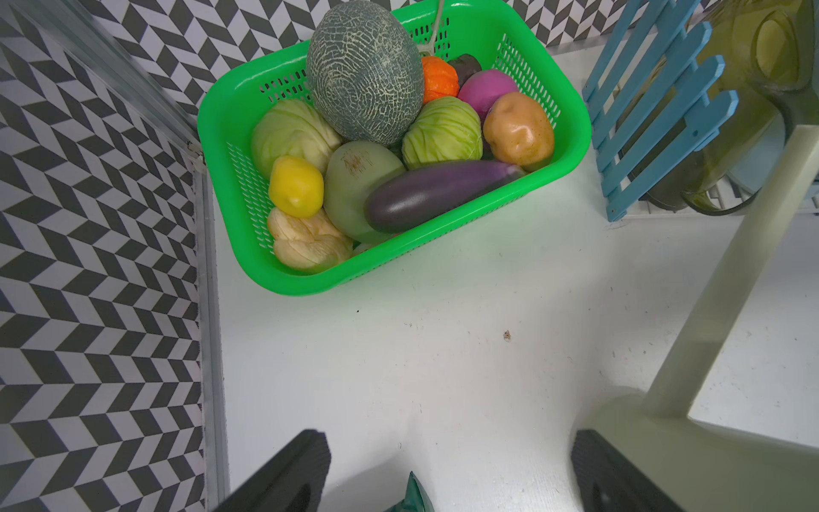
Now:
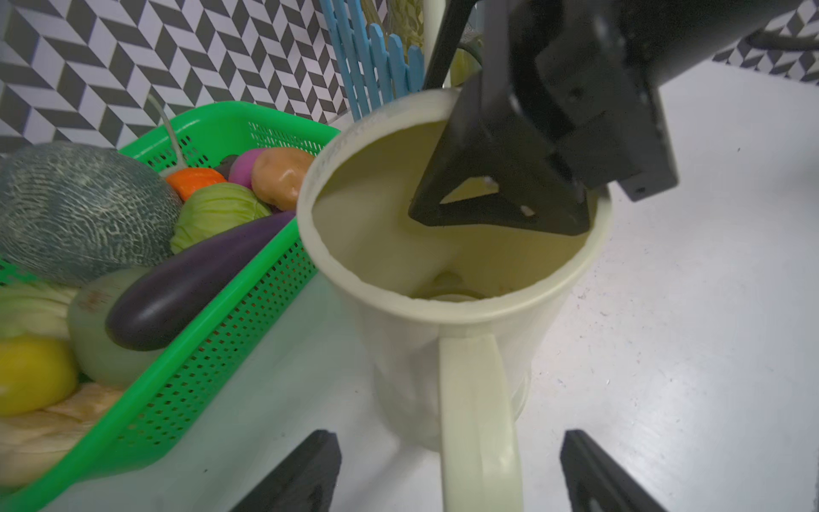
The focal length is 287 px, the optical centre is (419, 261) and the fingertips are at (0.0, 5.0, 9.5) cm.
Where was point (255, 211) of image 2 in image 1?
[475, 146]
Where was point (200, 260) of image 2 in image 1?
[433, 183]
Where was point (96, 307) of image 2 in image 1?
[354, 172]
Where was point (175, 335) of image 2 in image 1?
[400, 231]
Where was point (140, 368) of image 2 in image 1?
[368, 238]
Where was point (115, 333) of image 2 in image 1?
[368, 211]
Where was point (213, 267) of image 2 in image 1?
[439, 192]
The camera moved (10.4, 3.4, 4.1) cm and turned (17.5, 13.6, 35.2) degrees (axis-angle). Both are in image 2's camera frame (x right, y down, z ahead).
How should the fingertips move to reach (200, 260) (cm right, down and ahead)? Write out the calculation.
Match in image 1: (433, 183)
Lens distortion: small
Without the rotation = (433, 183) rotated by (-17.5, -13.6, -35.2) degrees = (347, 293)
Shift in x = 347 − 200 = 147 px
Pixels from centre = 347 − 419 = -72 px
Depth = (focal length × move right − pixels from centre × move ahead) / shift = (287 × 10.4 − (-72) × 4.1) / 147 = (2984.8 − (-295.2)) / 147 = 3280 / 147 = 22.3 cm
Right of the camera ≈ -17.2 cm
Down from the camera ≈ -0.1 cm
Offset = (right, down, depth) − fingertips = (-17.2, -0.1, 22.3) − (0.0, 5.0, 9.5) = (-17.2, -5.1, 12.8) cm
Is that point where the fingertips would close? no
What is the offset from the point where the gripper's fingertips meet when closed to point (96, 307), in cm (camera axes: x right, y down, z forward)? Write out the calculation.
Match in image 1: (354, 172)
Lens distortion: small
Without the rotation = (354, 172) rotated by (-17.5, -13.6, -35.2) degrees = (266, 332)
Shift in x = 266 − 96 = 170 px
Pixels from centre = 266 − 419 = -153 px
Depth = (focal length × move right − pixels from centre × move ahead) / shift = (287 × 10.4 − (-153) × 4.1) / 170 = (2984.8 − (-627.3)) / 170 = 3612.1 / 170 = 21.2 cm
Right of the camera ≈ -24.1 cm
Down from the camera ≈ 3.2 cm
Offset = (right, down, depth) − fingertips = (-24.1, 3.2, 21.2) − (0.0, 5.0, 9.5) = (-24.1, -1.8, 11.7) cm
Is that point where the fingertips would close? no
